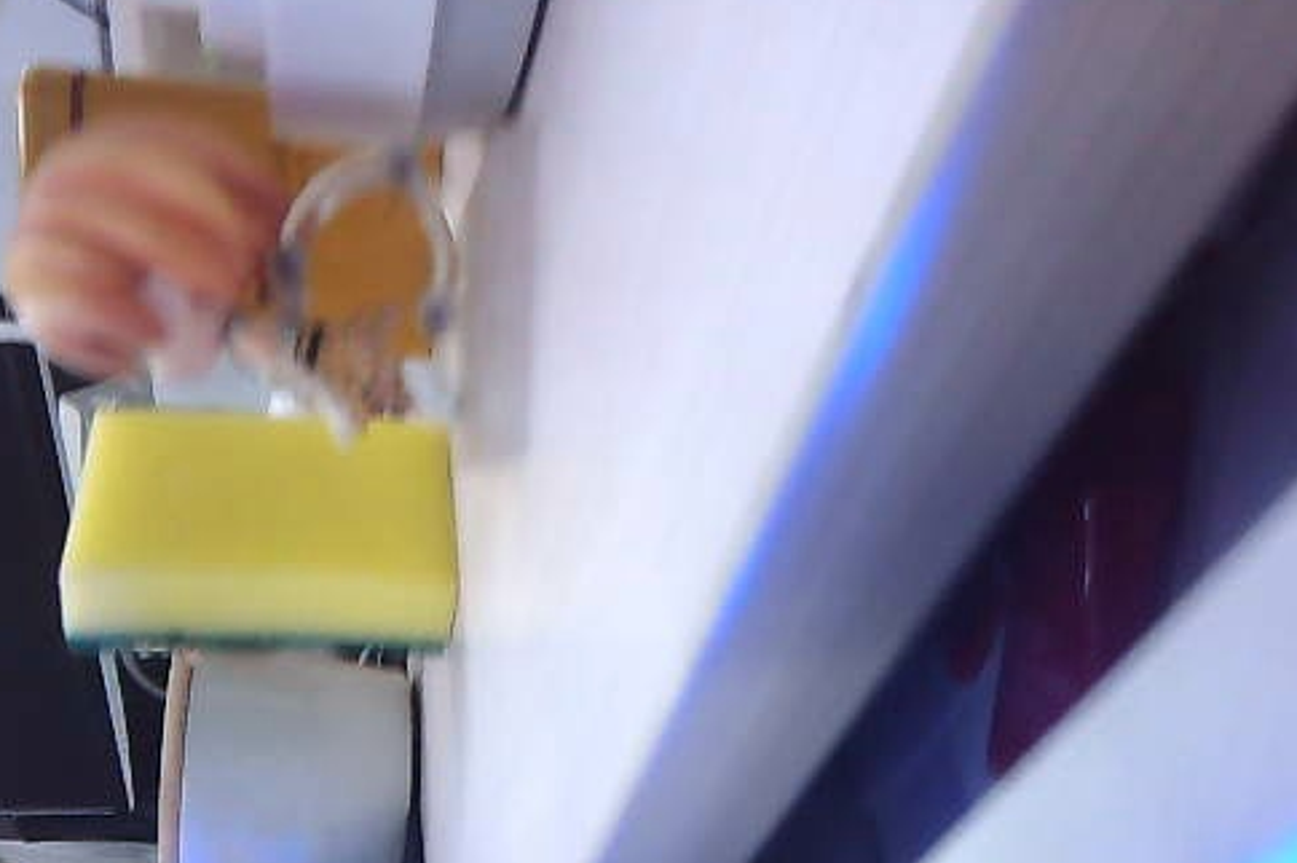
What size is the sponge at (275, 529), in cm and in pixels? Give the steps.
True span ≈ 9.9 cm
Edge pixels: (71, 529), (454, 529)
Span in the image = 454 - 71 = 383 px
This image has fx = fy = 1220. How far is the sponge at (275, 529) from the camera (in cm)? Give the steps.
Distance from the camera = focal length × true span / span in the image = 1220 × 9.9 / 383 = 31.5 cm
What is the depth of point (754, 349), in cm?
11.6
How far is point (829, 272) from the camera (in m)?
0.10
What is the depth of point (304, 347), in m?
0.25
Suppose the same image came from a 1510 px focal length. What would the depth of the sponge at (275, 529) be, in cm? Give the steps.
Distance from the camera = focal length × true span / span in the image = 1510 × 9.9 / 383 = 39.0 cm
